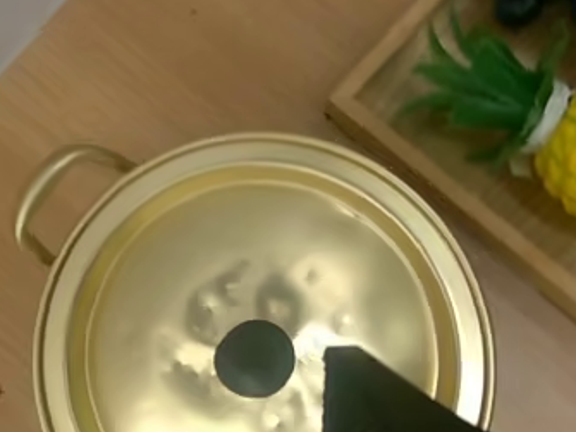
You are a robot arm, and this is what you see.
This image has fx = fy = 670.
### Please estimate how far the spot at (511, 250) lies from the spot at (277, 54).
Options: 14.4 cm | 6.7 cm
14.4 cm

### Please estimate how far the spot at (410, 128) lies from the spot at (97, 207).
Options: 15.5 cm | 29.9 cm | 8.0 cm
15.5 cm

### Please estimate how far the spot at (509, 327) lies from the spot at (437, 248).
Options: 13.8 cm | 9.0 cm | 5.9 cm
9.0 cm

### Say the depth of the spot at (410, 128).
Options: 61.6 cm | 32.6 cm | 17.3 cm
32.6 cm

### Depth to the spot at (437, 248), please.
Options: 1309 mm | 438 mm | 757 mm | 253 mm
253 mm

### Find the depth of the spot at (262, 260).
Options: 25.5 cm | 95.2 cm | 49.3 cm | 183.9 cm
25.5 cm

